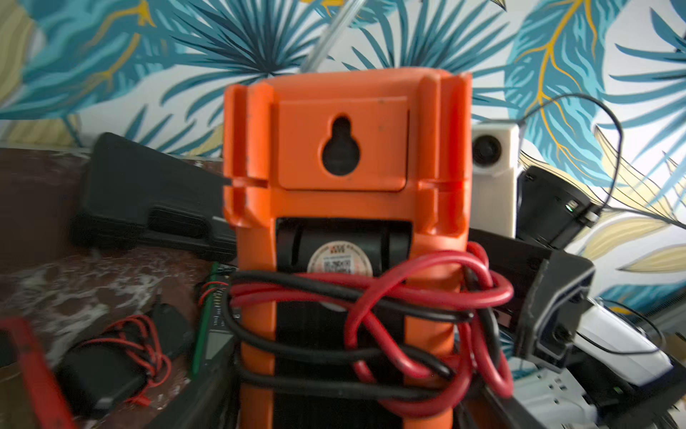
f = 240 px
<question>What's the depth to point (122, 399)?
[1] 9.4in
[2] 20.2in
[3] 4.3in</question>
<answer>[1]</answer>
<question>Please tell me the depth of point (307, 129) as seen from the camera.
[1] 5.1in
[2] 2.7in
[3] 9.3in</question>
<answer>[2]</answer>
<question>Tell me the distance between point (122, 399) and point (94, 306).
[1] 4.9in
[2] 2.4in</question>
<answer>[1]</answer>
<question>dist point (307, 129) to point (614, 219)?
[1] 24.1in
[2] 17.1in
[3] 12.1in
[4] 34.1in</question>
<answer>[4]</answer>
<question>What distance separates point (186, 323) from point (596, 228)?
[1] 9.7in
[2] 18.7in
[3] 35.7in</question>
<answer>[3]</answer>
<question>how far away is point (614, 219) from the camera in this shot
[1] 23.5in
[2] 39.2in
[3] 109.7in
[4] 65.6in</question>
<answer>[1]</answer>
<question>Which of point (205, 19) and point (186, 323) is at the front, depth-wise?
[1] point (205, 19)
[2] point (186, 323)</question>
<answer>[2]</answer>
